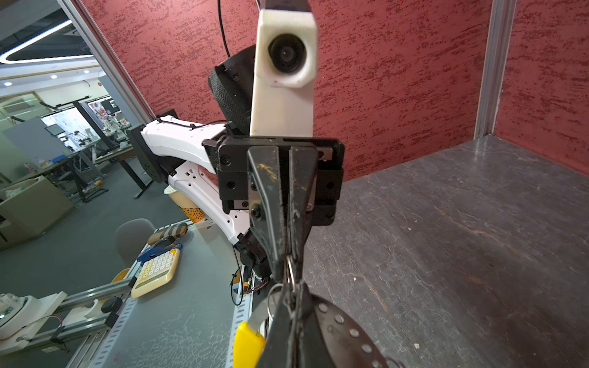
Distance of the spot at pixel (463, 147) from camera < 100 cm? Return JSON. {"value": true}
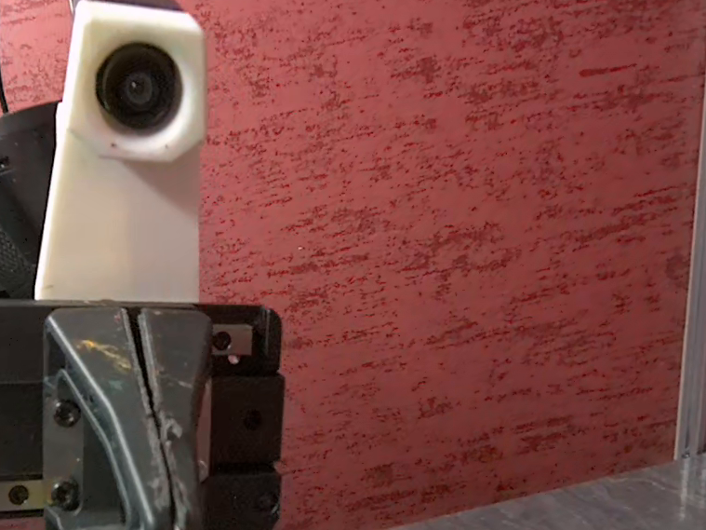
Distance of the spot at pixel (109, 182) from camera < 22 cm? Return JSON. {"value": true}
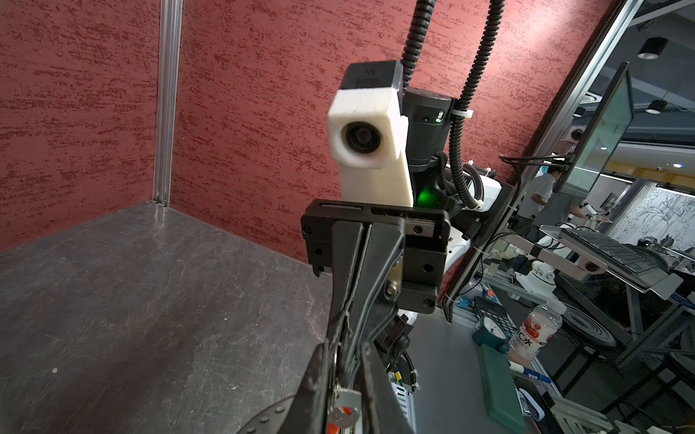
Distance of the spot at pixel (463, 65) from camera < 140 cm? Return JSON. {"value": true}
